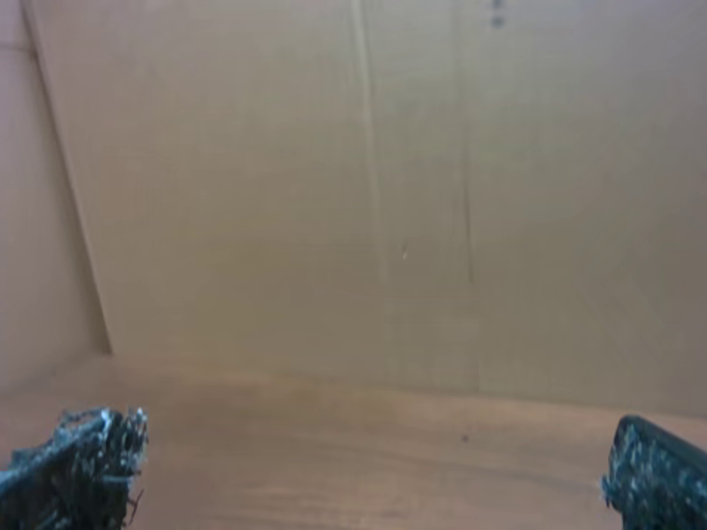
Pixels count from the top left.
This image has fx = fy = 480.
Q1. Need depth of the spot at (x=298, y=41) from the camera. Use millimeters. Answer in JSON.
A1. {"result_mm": 709}

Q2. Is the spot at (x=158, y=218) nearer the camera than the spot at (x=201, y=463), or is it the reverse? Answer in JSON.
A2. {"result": "spot at (x=201, y=463)"}

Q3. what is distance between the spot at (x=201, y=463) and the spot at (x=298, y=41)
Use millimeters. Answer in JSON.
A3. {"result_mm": 614}

